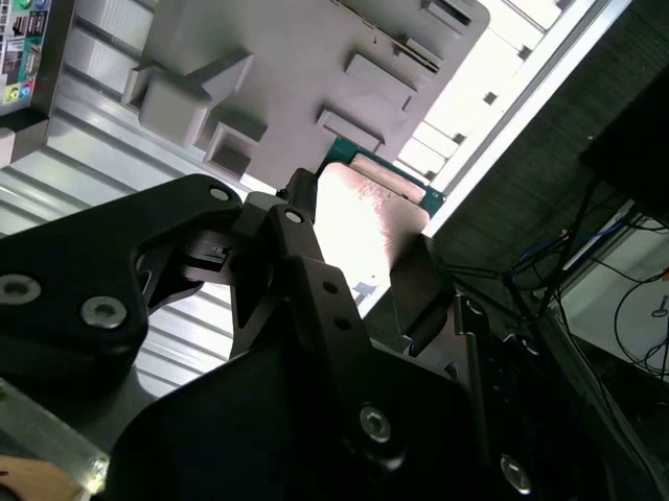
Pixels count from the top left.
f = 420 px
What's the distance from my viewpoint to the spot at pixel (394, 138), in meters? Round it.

The depth is 0.35 meters.

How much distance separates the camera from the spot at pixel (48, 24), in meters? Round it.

The spot at pixel (48, 24) sits about 0.30 meters away.

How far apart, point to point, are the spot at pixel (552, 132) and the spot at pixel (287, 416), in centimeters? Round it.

I'd say 132 centimeters.

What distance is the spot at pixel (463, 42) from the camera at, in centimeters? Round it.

The camera is 31 centimeters from the spot at pixel (463, 42).

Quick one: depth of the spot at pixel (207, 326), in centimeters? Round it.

Maybe 48 centimeters.

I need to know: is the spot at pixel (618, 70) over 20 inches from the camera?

yes

